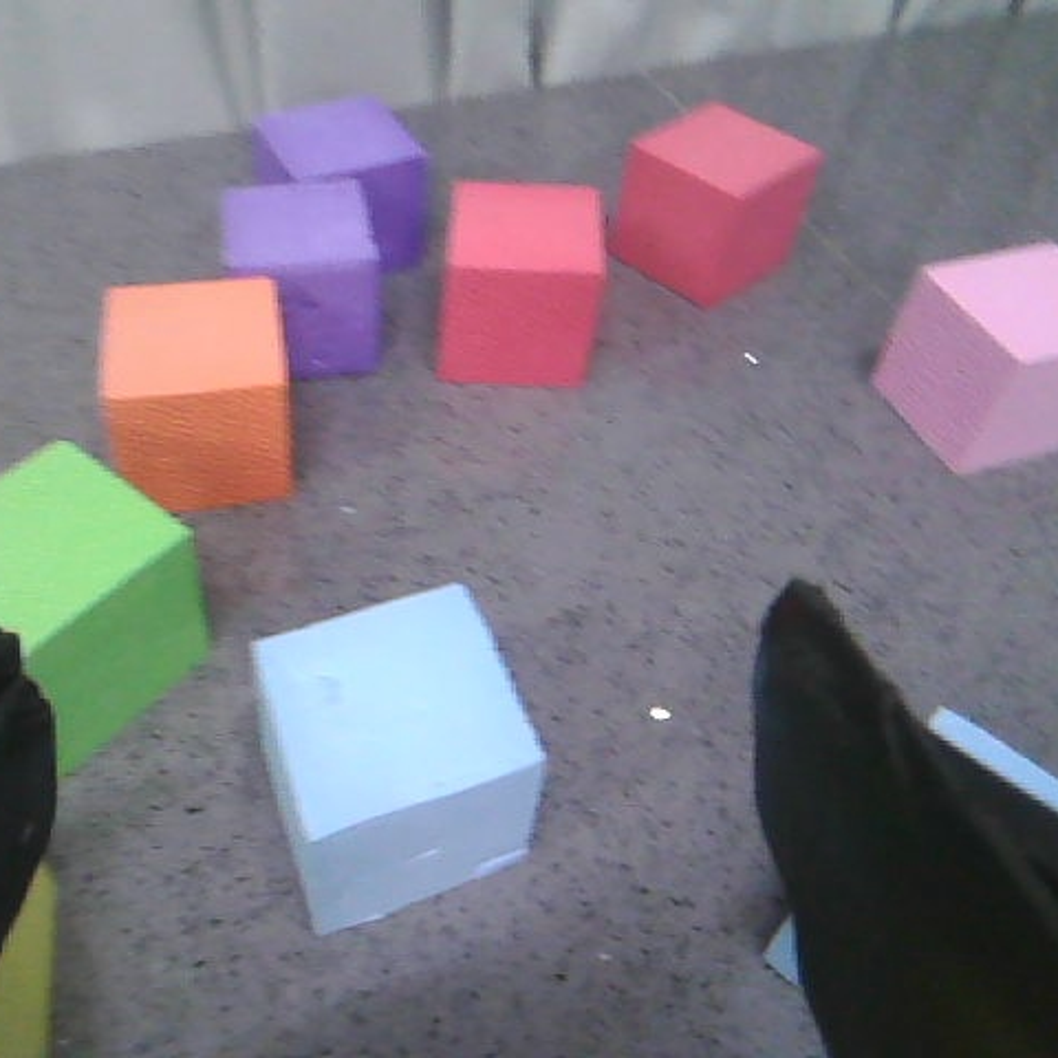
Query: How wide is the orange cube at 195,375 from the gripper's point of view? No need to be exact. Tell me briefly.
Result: The estimated width of the orange cube at 195,375 is 6 cm.
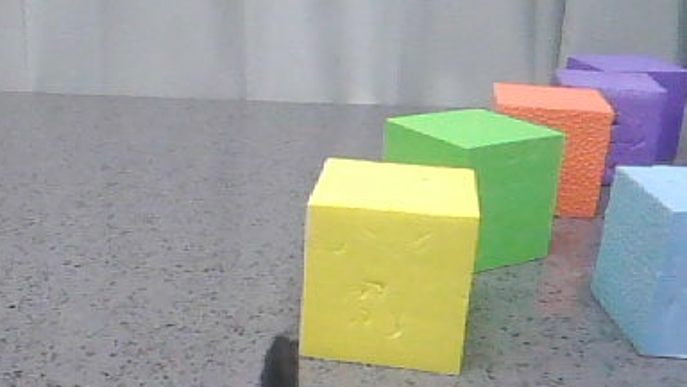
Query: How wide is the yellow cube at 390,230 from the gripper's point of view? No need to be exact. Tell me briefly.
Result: The estimated width of the yellow cube at 390,230 is 6 cm.
